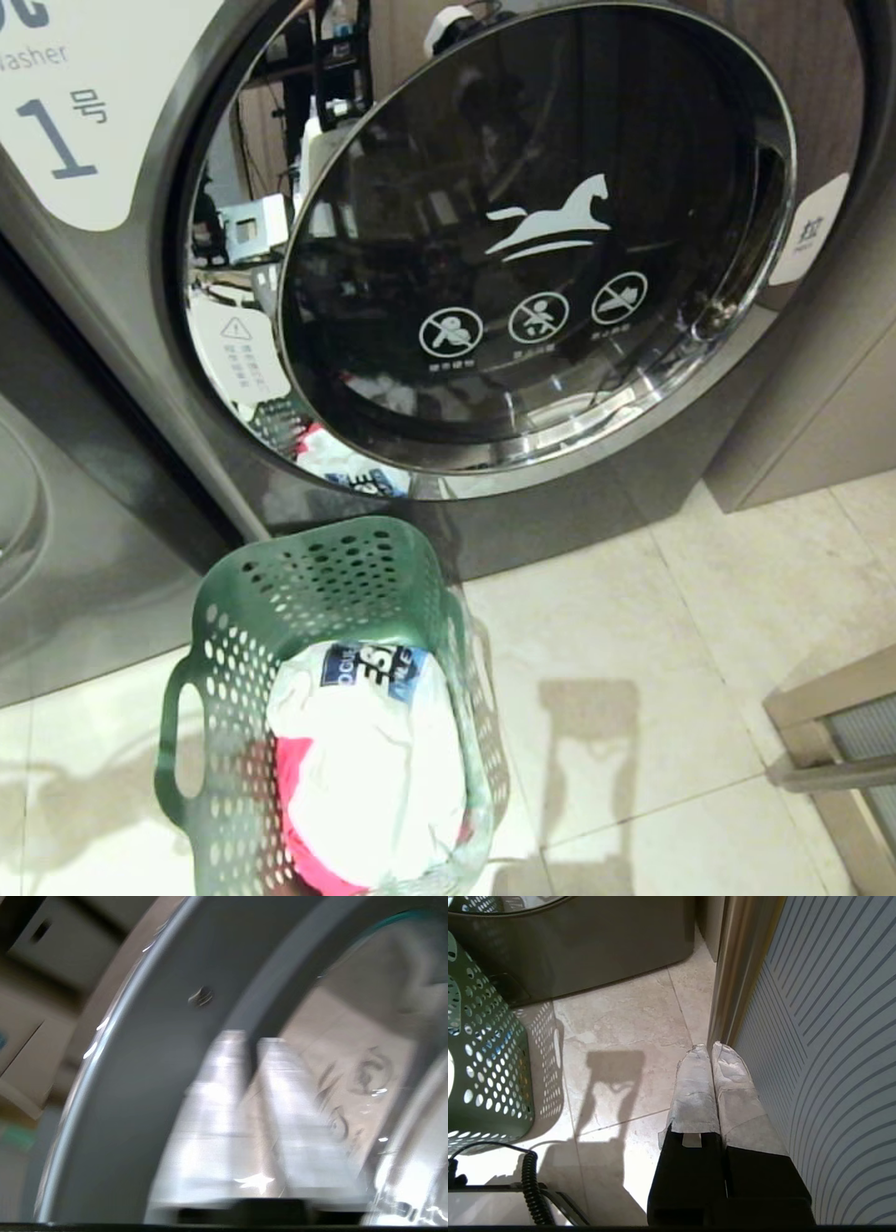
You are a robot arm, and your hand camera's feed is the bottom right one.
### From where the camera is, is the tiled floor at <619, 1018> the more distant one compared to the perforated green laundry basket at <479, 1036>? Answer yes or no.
Yes.

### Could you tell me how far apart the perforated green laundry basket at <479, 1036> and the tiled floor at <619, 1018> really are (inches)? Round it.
13 inches.

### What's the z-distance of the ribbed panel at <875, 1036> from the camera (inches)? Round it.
8 inches.

